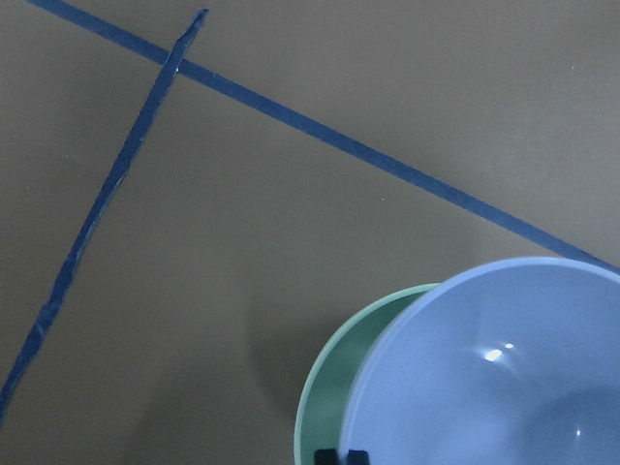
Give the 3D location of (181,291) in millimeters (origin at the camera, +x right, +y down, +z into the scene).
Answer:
(-76, 33, 265)

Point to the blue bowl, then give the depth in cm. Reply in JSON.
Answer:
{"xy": [504, 379], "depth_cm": 20.7}

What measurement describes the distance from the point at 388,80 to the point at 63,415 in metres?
0.282

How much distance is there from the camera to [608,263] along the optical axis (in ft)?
0.966

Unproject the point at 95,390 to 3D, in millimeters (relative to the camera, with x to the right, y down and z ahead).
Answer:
(-126, 92, 264)

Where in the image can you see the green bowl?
(334, 397)

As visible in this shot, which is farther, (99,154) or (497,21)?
(497,21)

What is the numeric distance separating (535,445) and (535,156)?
17.6 cm

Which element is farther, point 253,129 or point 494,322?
point 253,129

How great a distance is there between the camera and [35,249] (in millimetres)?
261

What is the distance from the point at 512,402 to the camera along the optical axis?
207 mm

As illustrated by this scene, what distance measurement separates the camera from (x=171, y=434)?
0.860ft

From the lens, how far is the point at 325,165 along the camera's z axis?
0.905 feet

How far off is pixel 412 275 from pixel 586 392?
11.1 cm

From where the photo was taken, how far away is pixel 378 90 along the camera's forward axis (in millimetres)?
283

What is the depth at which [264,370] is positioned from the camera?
269 mm

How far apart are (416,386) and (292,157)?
0.148m

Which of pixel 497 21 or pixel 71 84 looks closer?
pixel 71 84

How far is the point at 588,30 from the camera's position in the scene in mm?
301
